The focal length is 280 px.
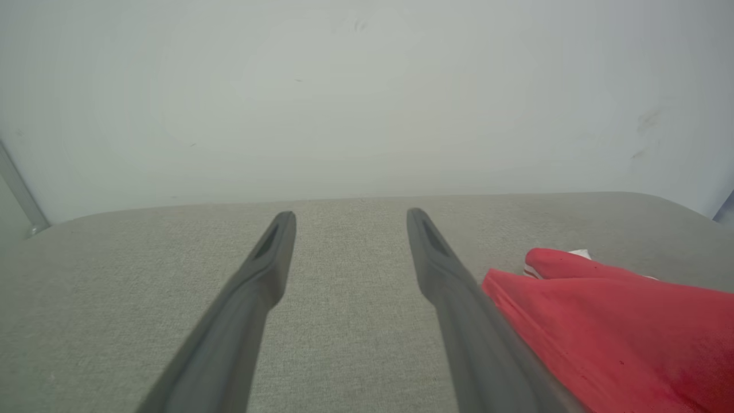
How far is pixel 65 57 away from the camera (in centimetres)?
42.5

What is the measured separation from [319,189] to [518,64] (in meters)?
0.469

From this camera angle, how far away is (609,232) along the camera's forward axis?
1.255ft

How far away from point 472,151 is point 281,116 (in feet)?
1.328

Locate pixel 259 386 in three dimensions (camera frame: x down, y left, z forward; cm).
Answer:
(13.2, 7.4, 19.4)

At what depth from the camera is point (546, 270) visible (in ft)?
0.862

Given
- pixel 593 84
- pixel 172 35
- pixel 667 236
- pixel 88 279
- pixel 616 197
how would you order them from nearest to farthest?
1. pixel 88 279
2. pixel 667 236
3. pixel 172 35
4. pixel 616 197
5. pixel 593 84

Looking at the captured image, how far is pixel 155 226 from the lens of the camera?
0.366 meters

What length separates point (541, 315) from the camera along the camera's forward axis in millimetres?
215

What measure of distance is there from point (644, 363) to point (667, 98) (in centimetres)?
78.7

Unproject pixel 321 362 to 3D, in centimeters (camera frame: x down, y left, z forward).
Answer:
(12.3, 3.2, 21.0)

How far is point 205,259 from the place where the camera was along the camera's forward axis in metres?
0.303

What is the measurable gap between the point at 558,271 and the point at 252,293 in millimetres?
281

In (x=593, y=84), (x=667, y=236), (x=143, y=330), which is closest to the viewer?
(x=143, y=330)

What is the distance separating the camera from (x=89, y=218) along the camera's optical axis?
0.395m

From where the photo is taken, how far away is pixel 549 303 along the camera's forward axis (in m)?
0.215

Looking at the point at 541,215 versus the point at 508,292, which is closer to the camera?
the point at 508,292

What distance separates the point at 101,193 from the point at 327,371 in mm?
618

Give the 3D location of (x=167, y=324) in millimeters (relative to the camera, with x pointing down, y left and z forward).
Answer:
(106, 166, 232)

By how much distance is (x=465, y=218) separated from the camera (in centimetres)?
40.0

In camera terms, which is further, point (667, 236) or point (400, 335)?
point (667, 236)

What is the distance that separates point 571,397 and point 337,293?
0.193m
